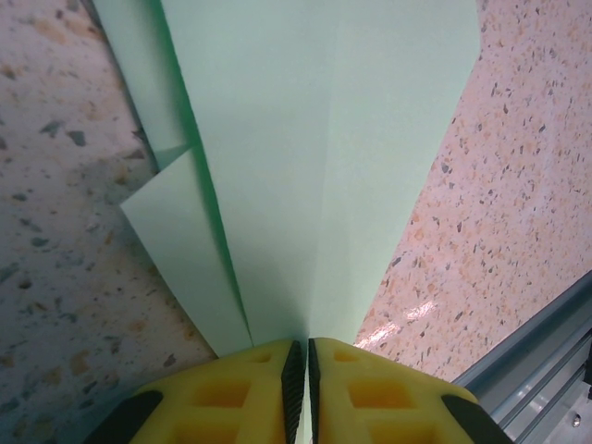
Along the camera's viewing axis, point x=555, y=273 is 0.194 m out.
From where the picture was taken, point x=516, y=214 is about 0.152 m away.
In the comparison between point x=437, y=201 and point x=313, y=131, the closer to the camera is point x=313, y=131.
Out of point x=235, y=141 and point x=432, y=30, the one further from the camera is point x=432, y=30.
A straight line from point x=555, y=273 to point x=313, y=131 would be 0.187 m long.
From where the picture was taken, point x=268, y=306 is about 0.081 m away.
